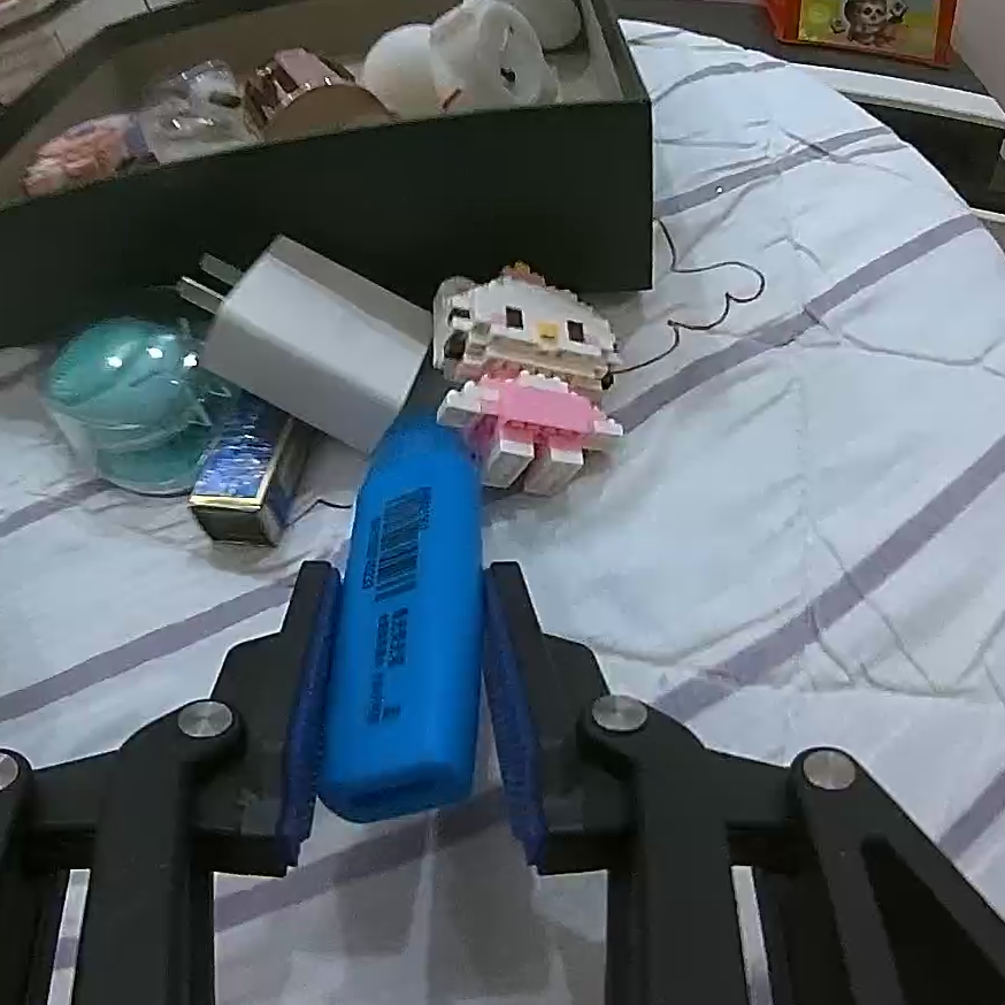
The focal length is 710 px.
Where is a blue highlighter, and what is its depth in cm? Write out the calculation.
Location: (407, 611)
Edges: (341, 607), (483, 623)
Apparent span = sqrt((483 - 341)^2 + (623 - 607)^2) = 143 px
Actual span ≈ 2.3 cm
Distance from the camera = focal length * actual span / apparent span = 710 * 2.3 / 143 = 11.4 cm
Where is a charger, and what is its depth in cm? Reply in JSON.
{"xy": [315, 346], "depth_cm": 16.5}
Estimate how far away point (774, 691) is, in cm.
11.8
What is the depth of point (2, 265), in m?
0.206
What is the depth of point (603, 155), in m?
0.157
